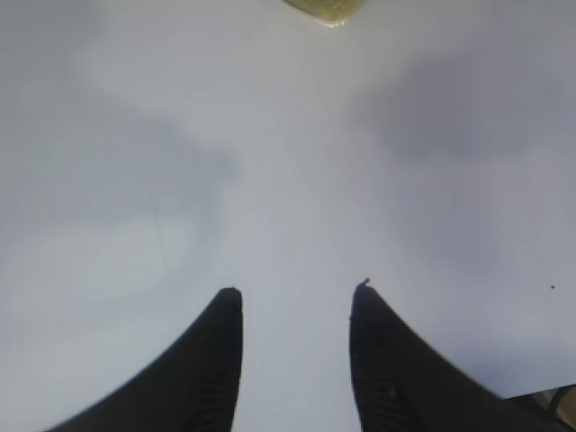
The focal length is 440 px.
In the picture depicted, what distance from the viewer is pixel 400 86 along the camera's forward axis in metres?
0.295

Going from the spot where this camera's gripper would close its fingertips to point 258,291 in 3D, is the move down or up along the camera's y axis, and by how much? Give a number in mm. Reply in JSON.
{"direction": "down", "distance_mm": 27}

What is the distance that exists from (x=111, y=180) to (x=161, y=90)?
0.213 feet

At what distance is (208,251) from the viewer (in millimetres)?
285

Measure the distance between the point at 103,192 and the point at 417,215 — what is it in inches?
7.99

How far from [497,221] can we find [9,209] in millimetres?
314

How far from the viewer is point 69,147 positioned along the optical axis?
0.907 ft

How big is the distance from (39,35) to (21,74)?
0.026 meters

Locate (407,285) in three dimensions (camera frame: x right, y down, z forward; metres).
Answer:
(0.080, 0.056, 0.297)

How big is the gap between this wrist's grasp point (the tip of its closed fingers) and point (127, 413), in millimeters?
61

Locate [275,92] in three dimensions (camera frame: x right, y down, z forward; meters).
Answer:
(-0.008, -0.071, 0.288)

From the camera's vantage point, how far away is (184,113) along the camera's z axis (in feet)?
0.926

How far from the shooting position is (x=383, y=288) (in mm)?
296

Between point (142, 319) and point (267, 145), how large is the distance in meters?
0.136

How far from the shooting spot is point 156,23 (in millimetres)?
281

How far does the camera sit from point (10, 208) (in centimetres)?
27.4

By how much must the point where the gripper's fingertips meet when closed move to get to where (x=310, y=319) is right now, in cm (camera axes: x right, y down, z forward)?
(1.3, 4.6, 17.1)

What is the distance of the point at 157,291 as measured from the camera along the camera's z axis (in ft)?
0.926

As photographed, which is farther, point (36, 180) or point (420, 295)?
point (420, 295)

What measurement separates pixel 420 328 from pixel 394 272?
4.2 centimetres

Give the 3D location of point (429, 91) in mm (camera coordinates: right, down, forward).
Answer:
(95, -74, 297)

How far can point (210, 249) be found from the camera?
285mm

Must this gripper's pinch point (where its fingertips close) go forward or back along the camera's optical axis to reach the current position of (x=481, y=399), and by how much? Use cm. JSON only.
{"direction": "back", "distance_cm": 5.0}
